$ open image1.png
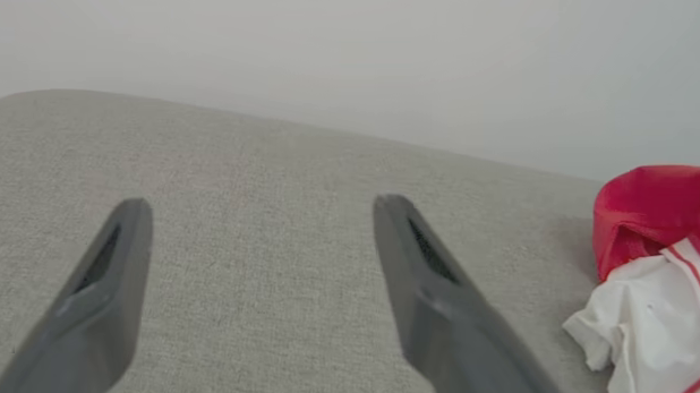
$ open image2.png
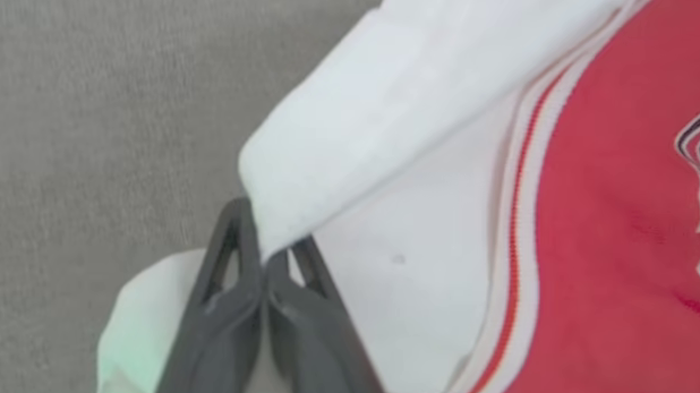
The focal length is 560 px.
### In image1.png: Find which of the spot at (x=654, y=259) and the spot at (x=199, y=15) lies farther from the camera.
The spot at (x=199, y=15)

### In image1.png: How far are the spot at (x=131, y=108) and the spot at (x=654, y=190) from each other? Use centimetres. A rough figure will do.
About 40 centimetres

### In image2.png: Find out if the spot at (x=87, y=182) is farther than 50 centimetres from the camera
No

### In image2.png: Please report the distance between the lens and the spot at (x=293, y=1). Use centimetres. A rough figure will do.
About 28 centimetres

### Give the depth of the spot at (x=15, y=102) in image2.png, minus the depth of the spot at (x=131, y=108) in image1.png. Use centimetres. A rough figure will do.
-22 centimetres

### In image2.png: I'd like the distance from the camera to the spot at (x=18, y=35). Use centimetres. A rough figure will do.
About 26 centimetres

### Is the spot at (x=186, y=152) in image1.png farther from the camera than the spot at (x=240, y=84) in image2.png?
Yes

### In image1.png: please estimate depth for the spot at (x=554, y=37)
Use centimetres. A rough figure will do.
About 65 centimetres

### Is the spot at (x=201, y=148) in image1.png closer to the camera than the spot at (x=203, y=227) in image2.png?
No

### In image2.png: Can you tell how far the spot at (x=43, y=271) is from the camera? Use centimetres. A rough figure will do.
About 24 centimetres

